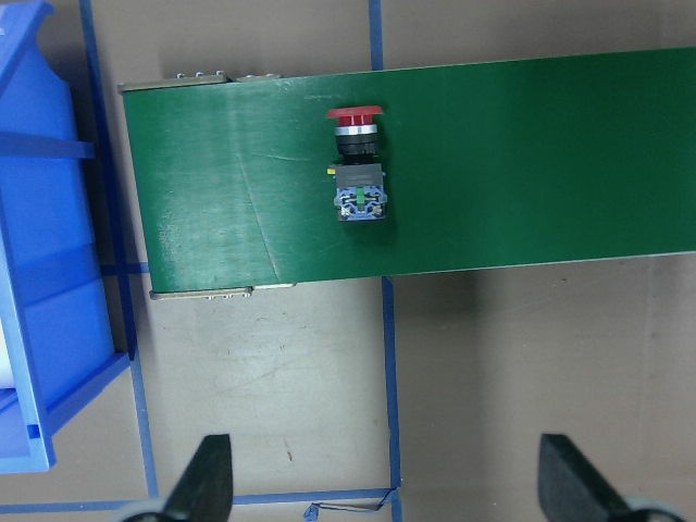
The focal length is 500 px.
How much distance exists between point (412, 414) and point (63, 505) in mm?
357

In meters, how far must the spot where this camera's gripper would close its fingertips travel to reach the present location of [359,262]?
0.23

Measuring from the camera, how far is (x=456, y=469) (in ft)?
1.60

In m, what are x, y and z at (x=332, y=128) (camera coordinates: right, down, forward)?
(-0.014, -0.098, 0.368)

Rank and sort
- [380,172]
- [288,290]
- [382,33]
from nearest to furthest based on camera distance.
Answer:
1. [380,172]
2. [382,33]
3. [288,290]

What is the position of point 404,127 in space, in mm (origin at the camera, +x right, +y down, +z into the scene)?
(39, -99, 368)

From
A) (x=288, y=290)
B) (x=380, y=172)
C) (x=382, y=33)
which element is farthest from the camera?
(x=288, y=290)

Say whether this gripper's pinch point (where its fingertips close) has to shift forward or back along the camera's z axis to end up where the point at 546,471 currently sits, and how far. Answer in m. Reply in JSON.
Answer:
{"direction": "back", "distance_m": 0.021}

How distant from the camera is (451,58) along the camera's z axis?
0.42 meters

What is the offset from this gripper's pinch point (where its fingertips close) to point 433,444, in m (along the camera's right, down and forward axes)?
(0.067, 0.117, 0.324)

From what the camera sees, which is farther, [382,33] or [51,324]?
[382,33]

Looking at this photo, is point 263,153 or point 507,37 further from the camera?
point 507,37

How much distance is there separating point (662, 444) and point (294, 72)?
487 mm

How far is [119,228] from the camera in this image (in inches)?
17.68

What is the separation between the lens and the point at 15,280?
0.33 metres

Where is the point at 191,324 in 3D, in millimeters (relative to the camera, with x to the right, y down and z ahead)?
(-146, 57, 465)

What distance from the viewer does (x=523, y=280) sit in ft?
1.50

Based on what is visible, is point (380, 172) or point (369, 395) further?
point (369, 395)

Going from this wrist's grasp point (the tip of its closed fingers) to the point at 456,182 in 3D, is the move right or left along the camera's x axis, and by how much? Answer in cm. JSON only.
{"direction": "right", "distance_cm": 6.6}

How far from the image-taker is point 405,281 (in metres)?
0.46

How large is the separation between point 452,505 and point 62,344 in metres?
0.38

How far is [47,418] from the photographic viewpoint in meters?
0.34

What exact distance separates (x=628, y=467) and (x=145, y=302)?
0.49 m

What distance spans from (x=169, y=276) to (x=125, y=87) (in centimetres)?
14.0

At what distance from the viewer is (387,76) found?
0.36 metres

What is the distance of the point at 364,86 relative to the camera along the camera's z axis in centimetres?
36.3

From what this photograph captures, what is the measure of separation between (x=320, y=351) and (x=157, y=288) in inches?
6.22
